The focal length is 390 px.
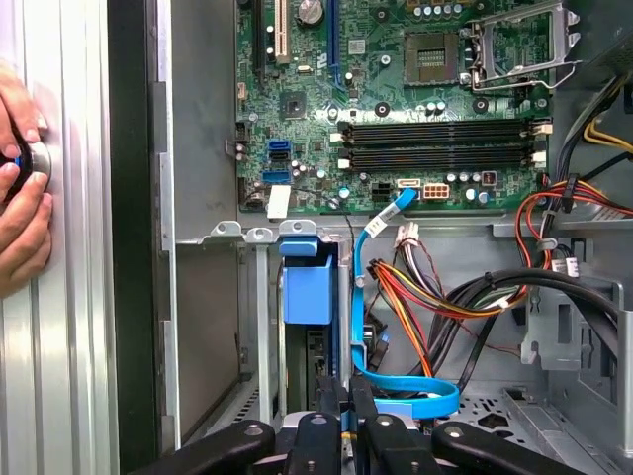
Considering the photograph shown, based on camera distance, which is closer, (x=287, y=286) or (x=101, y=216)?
(x=287, y=286)

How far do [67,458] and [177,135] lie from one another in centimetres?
34.6

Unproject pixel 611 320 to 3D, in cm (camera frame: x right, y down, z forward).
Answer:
(15.4, 4.0, 20.1)

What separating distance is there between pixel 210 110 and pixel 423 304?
7.85 inches

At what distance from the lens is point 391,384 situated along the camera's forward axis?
21.6 cm

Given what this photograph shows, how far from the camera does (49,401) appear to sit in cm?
37.6

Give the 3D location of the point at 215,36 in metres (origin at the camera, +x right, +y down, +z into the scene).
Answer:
(-0.075, -0.153, 0.288)

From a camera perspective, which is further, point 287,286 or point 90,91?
point 90,91

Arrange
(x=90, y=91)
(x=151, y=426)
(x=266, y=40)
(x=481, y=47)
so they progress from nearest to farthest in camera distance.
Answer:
(x=151, y=426) → (x=481, y=47) → (x=266, y=40) → (x=90, y=91)

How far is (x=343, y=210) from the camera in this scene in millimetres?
315

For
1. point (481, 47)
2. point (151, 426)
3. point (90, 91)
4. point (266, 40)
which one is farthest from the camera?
point (90, 91)

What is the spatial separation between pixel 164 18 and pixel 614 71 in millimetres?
291

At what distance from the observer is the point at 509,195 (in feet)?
0.977

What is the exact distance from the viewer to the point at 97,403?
370 mm

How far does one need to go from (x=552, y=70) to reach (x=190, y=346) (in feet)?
1.014

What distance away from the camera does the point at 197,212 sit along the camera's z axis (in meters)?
0.258

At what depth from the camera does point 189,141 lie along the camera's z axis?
249 mm

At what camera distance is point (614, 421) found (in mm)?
220

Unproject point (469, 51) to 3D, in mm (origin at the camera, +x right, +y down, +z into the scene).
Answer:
(117, -146, 298)

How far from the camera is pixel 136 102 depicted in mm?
171

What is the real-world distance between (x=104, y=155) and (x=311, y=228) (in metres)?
0.282

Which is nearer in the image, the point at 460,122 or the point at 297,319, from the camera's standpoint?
the point at 297,319

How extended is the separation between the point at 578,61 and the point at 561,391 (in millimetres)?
232
